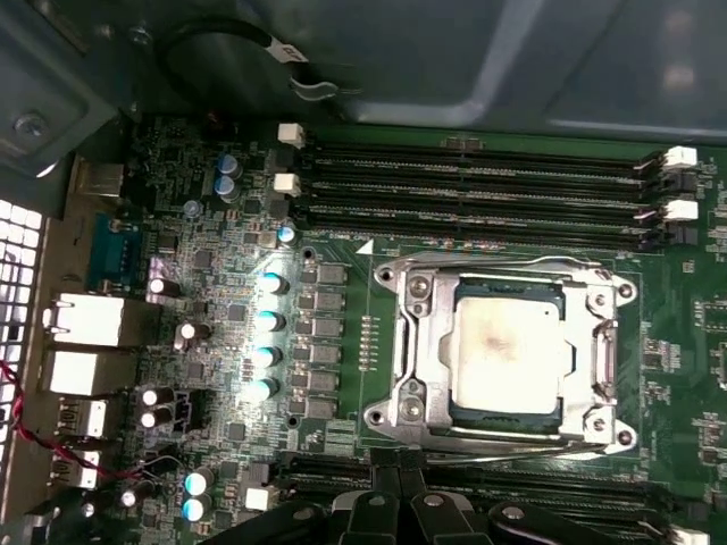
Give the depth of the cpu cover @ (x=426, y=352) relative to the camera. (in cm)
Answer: 17.0 cm
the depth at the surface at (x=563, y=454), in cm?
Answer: 16.8 cm
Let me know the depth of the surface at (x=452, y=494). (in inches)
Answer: 4.4 in
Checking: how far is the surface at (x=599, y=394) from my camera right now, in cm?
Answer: 16.6 cm
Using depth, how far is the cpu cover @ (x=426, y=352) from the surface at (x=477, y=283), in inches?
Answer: 1.3 in
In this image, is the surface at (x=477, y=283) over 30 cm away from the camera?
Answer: no
